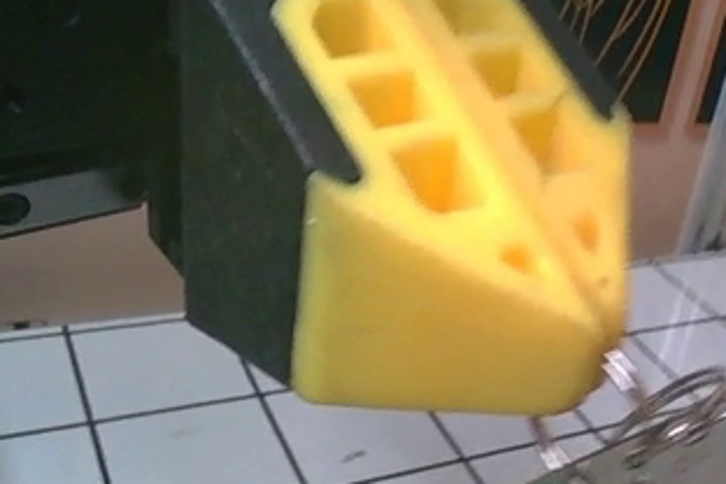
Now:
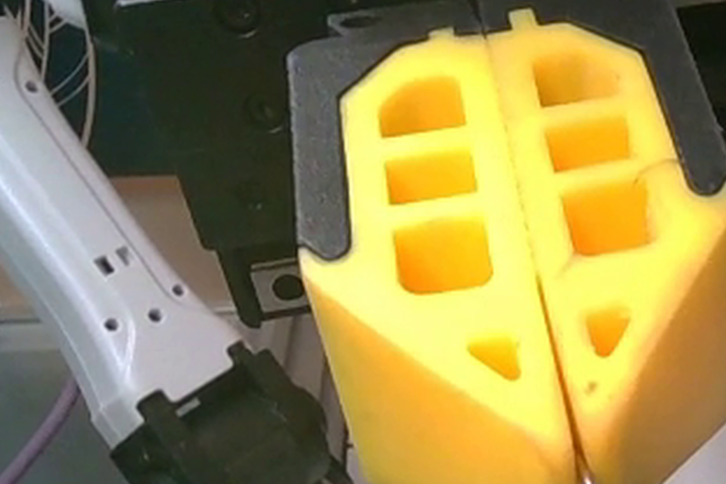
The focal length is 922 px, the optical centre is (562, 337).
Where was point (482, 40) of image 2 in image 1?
moved
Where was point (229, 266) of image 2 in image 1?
moved
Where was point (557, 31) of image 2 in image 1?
moved
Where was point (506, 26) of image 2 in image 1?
moved
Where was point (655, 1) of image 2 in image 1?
moved
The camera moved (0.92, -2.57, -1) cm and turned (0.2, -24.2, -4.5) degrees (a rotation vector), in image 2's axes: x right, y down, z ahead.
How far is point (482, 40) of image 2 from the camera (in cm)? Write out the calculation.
In image 1: it moved, so can't triangulate
Depth by eye: about 12.1 cm
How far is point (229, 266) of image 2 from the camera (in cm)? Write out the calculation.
In image 1: it moved, so can't triangulate
Depth by eye: about 16.0 cm
